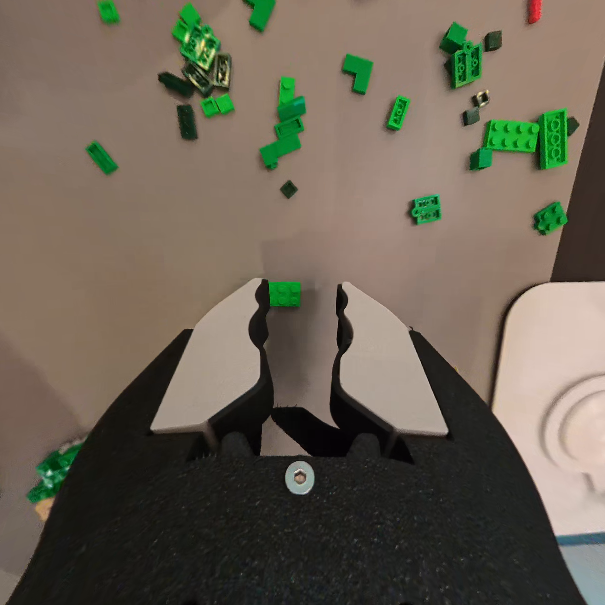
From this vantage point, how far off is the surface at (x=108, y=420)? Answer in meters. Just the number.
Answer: 0.063
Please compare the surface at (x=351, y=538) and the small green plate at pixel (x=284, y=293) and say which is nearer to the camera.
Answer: surface at (x=351, y=538)
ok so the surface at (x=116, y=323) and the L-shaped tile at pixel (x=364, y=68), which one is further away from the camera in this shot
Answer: surface at (x=116, y=323)
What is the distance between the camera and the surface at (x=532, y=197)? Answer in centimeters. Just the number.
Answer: 16.9
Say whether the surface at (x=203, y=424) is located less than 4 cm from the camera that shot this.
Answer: No.
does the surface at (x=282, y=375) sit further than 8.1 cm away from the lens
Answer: Yes.
